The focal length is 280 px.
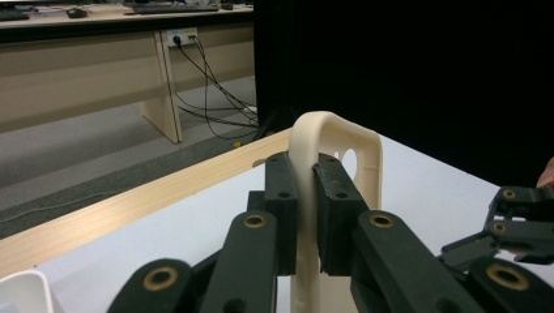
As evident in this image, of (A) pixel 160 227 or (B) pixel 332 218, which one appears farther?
(A) pixel 160 227

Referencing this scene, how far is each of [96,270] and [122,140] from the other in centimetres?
179.2

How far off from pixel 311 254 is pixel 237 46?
1.867 metres

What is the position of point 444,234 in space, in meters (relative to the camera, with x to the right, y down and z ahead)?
(0.225, 0.103, 0.378)

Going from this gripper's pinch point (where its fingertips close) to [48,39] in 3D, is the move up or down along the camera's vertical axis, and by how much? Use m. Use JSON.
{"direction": "up", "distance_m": 0.355}

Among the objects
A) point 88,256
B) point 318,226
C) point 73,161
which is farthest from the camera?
point 73,161

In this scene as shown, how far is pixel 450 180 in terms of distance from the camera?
1.539ft

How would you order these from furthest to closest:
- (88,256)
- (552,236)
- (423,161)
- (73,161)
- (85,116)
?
(85,116), (73,161), (423,161), (88,256), (552,236)

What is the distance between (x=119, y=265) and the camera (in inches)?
12.85

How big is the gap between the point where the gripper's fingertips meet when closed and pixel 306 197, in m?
0.014

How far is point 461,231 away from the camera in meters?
0.380

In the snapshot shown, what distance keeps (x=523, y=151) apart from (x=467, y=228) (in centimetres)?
75.7

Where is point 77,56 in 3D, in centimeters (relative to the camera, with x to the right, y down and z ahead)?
(-95.4, -48.3, 134.5)

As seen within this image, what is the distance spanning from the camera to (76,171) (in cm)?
160.2

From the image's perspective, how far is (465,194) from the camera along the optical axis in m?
0.439

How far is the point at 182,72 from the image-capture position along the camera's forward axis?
1650 mm

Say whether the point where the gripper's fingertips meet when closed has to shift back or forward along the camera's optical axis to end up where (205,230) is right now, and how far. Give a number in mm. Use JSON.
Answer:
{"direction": "forward", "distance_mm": 262}

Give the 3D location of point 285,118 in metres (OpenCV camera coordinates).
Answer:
(0.047, -0.221, 1.592)

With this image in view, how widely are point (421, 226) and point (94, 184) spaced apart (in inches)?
63.70

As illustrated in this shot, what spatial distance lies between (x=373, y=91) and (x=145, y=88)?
3.980 ft

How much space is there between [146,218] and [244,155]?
225 mm

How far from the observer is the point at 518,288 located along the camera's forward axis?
0.166 feet

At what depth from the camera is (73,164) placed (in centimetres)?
166.0

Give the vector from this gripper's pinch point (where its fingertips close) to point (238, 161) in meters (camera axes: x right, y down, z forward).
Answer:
(-0.084, 0.000, 0.434)

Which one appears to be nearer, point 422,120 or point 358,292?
point 358,292

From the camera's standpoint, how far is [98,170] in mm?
1606

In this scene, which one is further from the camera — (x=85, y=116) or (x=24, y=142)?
(x=85, y=116)
